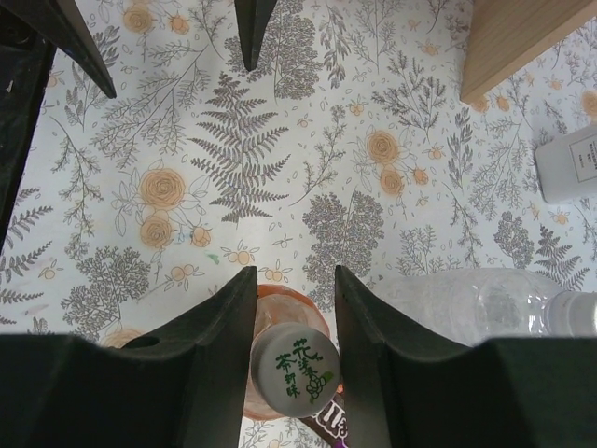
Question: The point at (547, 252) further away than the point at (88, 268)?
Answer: Yes.

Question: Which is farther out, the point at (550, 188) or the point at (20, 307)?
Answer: The point at (550, 188).

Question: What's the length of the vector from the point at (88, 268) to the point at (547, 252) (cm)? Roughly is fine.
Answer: 51 cm.

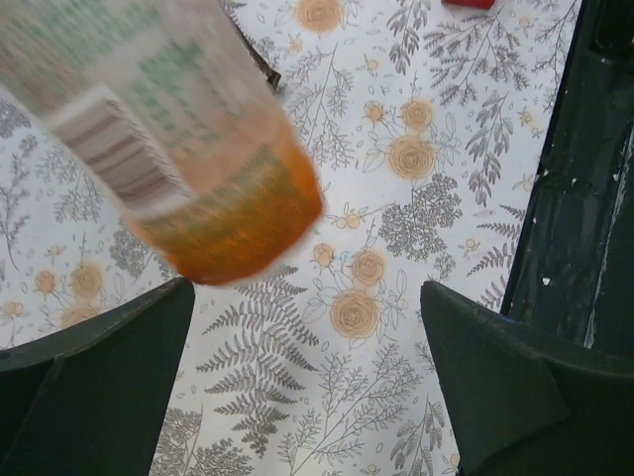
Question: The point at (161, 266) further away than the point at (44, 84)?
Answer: Yes.

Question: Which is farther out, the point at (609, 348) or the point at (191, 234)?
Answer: The point at (609, 348).

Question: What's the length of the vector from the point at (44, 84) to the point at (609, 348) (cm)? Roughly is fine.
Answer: 40 cm.

